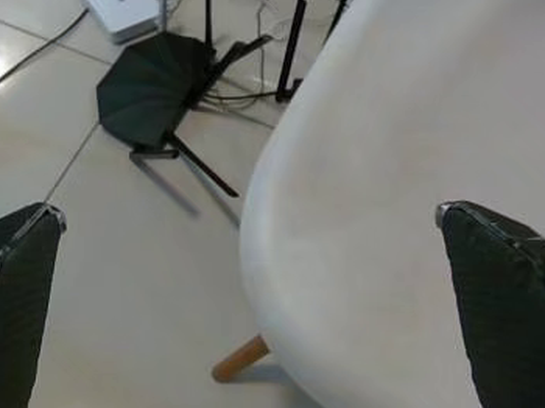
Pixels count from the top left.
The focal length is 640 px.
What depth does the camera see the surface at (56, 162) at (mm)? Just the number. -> 892
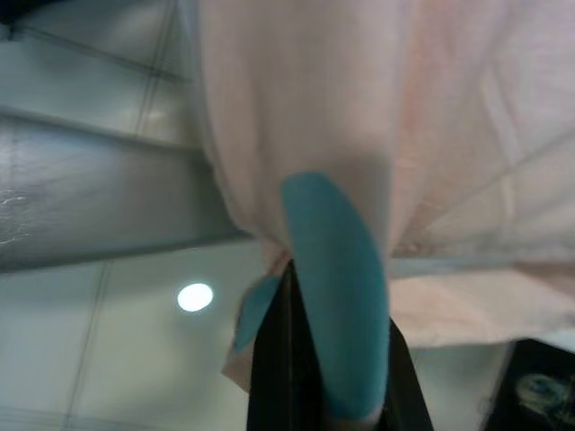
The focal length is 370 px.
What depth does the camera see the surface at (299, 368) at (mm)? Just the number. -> 63
